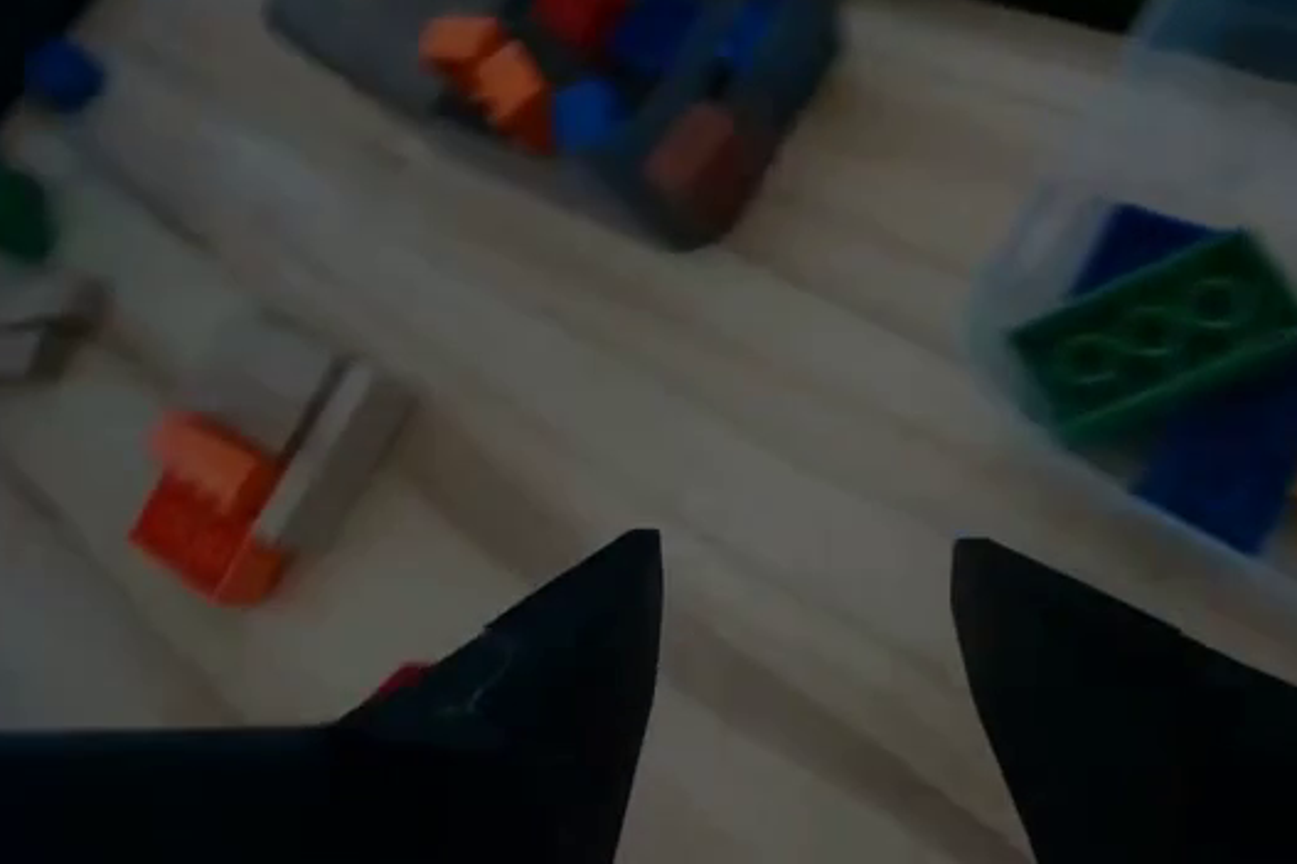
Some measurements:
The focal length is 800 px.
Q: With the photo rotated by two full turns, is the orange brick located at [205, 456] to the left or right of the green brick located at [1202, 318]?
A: left
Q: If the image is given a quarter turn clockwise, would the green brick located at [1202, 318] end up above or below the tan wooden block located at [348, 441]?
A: below
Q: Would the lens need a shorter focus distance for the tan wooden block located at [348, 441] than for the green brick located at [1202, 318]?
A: no
